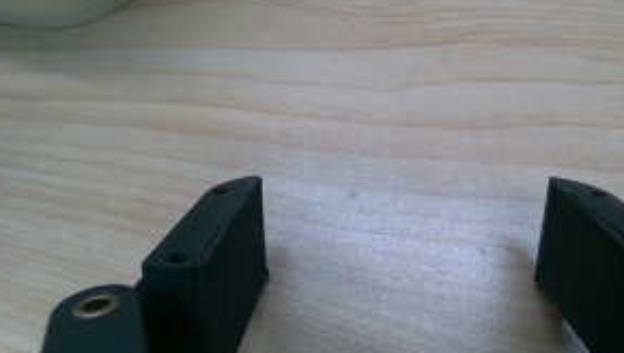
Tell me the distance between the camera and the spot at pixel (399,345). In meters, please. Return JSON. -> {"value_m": 0.097}
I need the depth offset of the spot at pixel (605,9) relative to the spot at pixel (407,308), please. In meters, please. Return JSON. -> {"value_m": 0.042}
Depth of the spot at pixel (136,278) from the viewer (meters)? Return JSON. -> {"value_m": 0.110}
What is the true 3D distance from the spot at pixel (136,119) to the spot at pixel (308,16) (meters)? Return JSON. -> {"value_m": 0.061}
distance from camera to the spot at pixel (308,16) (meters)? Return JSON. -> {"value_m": 0.150}
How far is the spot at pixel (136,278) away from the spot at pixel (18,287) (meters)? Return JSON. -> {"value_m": 0.026}
